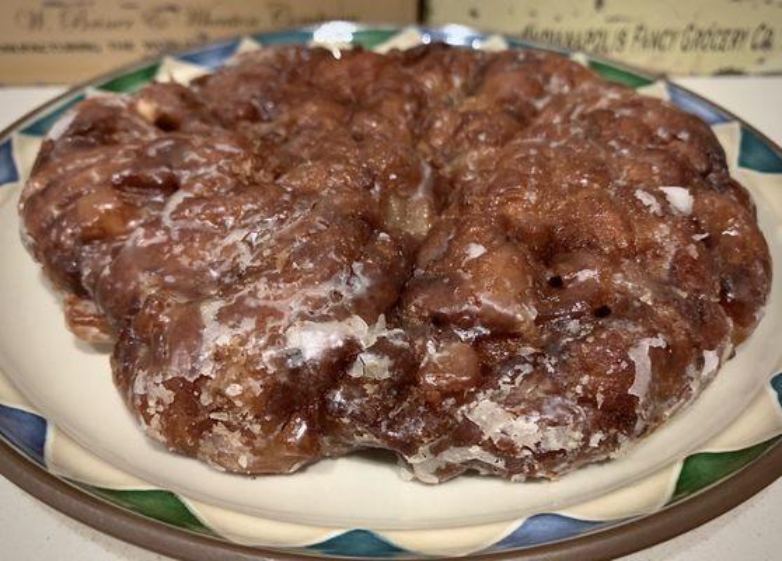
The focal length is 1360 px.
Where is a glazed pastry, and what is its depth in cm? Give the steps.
Location: (395, 258)
Edges: (25, 241), (765, 275)
Size in pixels = sqrt((765 - 25)**2 + (275 - 241)**2) = 741 px
Real size ~ 18.0 cm
Depth = focal length * real size / size in pixels = 1360 * 18.0 / 741 = 33.0 cm
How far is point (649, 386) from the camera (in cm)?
31.0
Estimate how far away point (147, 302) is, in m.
0.323
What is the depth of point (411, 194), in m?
0.348
